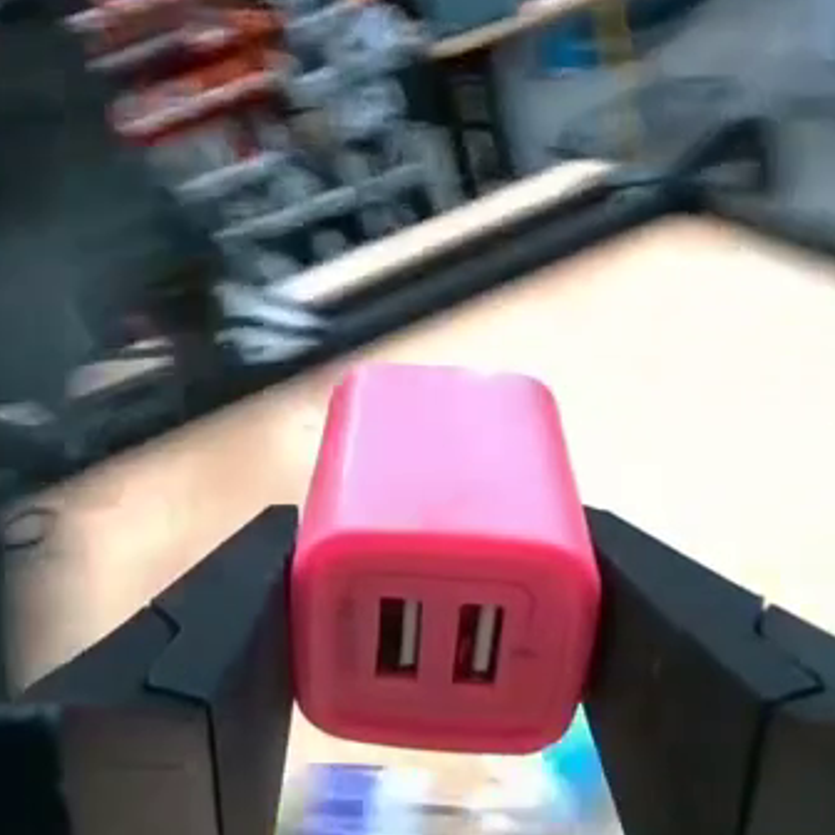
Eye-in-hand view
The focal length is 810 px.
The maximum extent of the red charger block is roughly 0.049 metres.
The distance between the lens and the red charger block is 0.082 metres.
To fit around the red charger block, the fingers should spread 0.030 metres.
